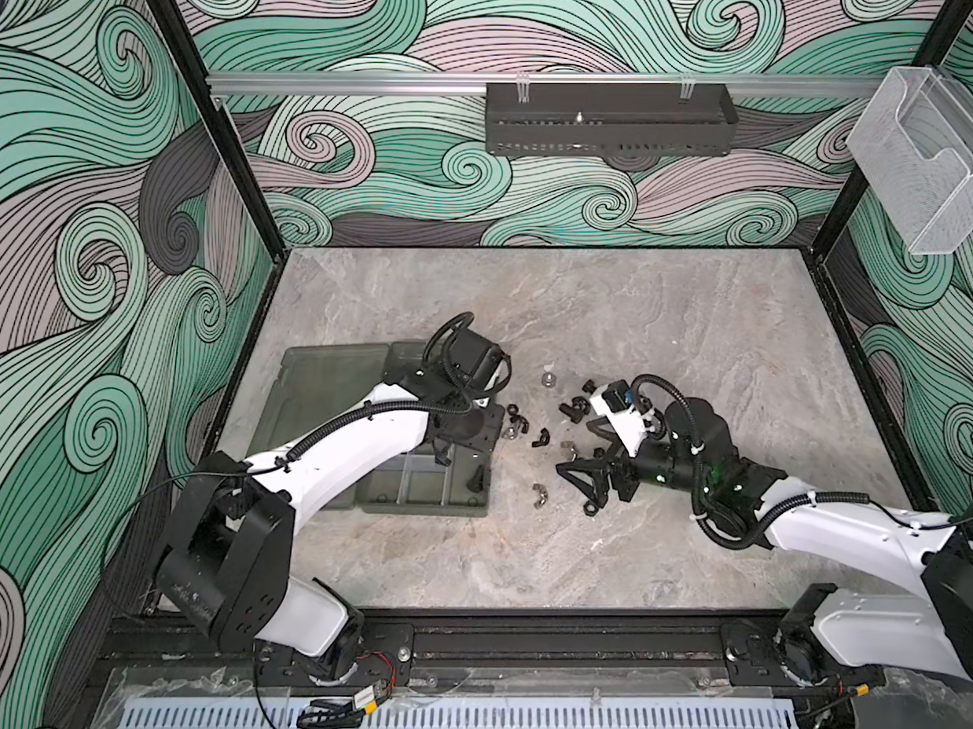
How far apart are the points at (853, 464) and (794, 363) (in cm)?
20.0
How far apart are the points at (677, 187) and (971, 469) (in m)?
0.677
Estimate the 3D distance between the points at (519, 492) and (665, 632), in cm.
27.8
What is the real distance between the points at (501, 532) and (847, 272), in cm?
88.2
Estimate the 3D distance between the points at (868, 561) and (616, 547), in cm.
39.3
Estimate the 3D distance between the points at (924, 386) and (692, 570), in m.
0.521
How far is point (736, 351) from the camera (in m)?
1.075
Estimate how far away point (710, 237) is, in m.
1.263
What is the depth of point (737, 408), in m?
0.994
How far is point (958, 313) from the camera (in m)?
0.898
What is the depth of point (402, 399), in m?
0.585
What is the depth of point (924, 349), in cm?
97.1
